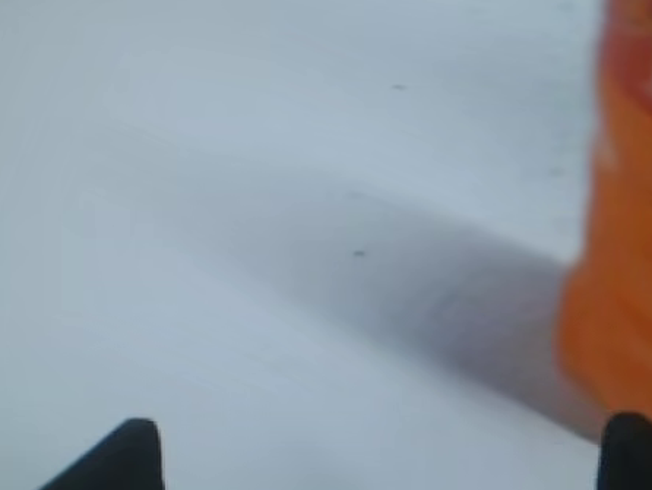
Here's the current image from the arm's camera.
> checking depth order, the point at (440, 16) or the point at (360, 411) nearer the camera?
The point at (360, 411) is closest.
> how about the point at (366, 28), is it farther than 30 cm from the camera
Yes.
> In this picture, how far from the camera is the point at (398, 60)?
About 34.5 cm.
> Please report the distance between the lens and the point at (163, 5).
I'd say 40.6 cm.
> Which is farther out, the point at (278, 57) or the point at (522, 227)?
The point at (278, 57) is the farther one.
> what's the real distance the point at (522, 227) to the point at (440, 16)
14.3 cm or so.
